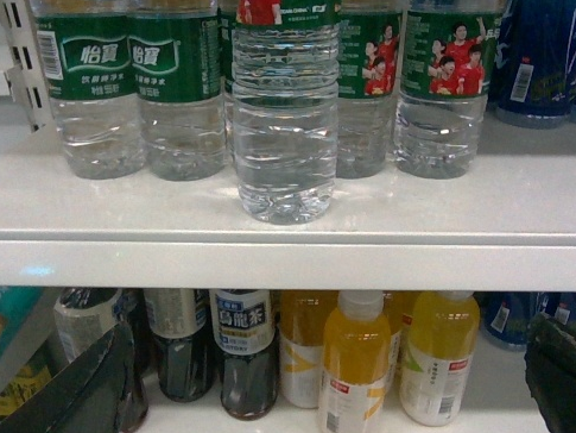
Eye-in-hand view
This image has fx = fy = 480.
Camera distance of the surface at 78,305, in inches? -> 16.8 inches.
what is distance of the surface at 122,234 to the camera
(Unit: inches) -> 11.7 inches.
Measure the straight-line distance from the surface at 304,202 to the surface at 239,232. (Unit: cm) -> 4.5 centimeters.
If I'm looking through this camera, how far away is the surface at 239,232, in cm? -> 29.7 centimeters.
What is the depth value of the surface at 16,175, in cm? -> 37.6 centimeters.
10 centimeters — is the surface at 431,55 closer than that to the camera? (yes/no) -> No.
